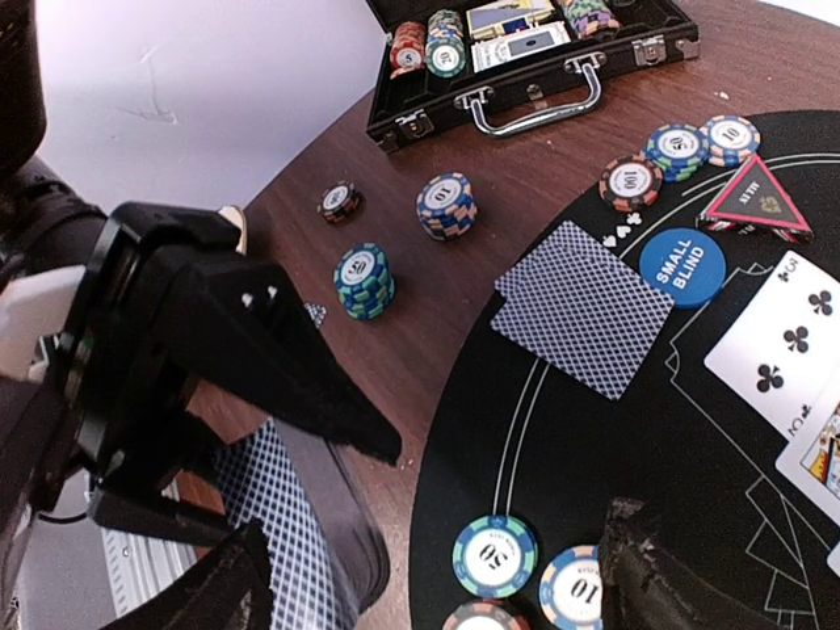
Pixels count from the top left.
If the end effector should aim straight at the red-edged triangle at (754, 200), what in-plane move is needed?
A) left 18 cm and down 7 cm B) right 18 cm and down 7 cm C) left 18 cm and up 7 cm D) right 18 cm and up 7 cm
D
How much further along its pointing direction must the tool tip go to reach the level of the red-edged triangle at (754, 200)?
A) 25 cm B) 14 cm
B
